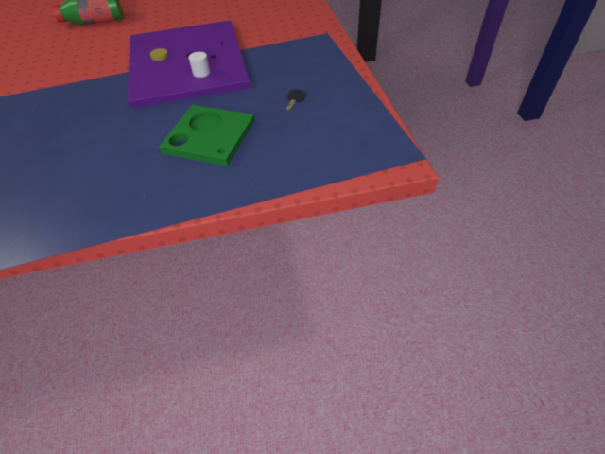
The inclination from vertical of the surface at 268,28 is 90 degrees.
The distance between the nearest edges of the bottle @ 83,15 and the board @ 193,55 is 3.4 inches.
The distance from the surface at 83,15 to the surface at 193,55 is 12.5 inches.
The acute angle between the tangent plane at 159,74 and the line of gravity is 90 degrees.
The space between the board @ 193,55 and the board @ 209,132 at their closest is 1.4 inches.
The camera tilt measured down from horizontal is 51 degrees.
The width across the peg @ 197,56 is 1.1 inches.
